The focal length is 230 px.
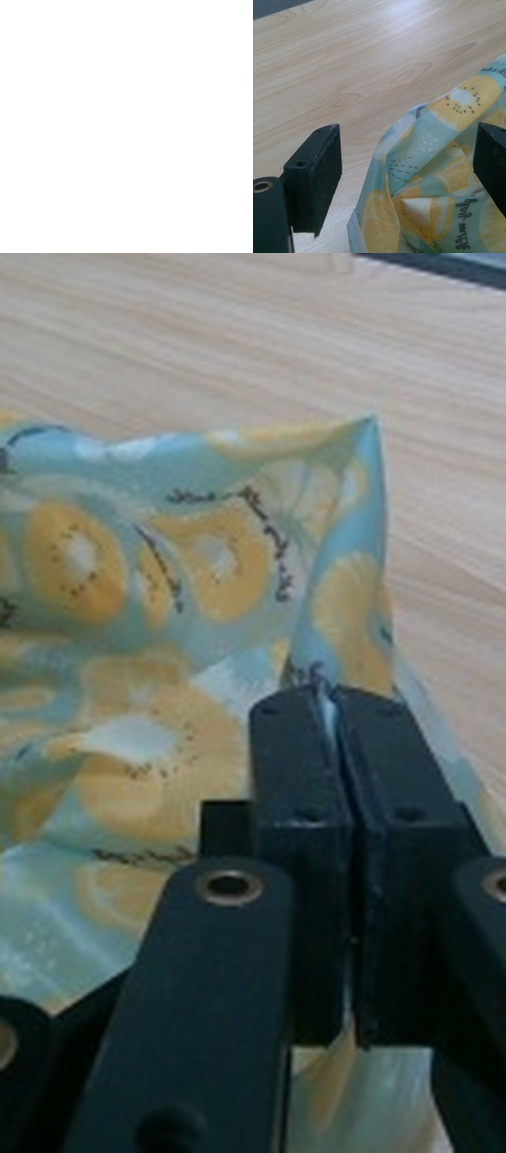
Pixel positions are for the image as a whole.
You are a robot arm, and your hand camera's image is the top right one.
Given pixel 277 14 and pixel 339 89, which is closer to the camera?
pixel 339 89

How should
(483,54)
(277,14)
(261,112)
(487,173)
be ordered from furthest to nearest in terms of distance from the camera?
(277,14) > (483,54) > (261,112) > (487,173)

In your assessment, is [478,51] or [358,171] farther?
[478,51]

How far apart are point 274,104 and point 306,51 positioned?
0.083 meters

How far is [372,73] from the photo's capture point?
27.8cm

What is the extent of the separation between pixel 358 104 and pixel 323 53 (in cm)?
9.2

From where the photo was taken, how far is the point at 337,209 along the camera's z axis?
0.684 ft

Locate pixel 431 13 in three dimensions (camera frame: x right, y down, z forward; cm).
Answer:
(7.5, -16.3, 32.7)

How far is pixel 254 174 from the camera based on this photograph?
224 mm

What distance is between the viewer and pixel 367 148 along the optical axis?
0.234m

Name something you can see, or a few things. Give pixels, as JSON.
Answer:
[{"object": "cloth", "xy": [457, 174]}]

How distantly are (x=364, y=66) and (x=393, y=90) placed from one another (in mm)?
50

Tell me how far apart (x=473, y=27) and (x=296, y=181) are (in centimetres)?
32.5

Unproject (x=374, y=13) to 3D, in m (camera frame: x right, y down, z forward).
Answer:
(-0.007, -0.163, 0.327)

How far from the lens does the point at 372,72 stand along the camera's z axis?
0.914 feet

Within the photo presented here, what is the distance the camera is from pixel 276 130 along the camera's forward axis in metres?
0.245

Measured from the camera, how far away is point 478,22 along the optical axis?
317 mm

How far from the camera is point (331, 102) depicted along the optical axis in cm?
26.0
